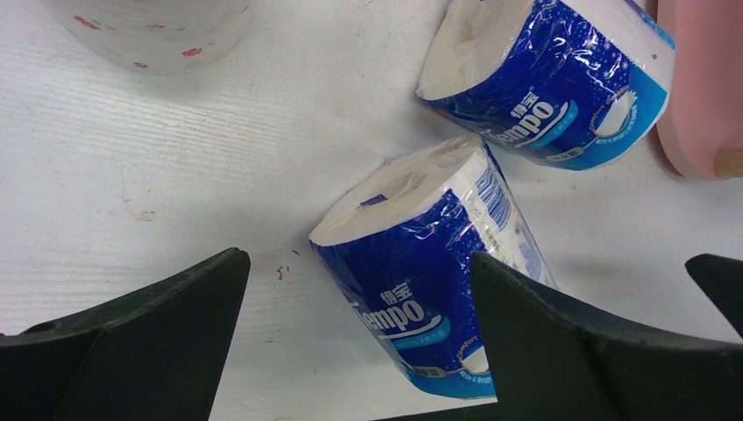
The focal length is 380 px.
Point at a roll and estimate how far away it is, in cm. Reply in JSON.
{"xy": [548, 72], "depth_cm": 19.2}
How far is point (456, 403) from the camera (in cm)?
30.8
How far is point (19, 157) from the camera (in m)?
0.185
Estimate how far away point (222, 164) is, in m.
0.223
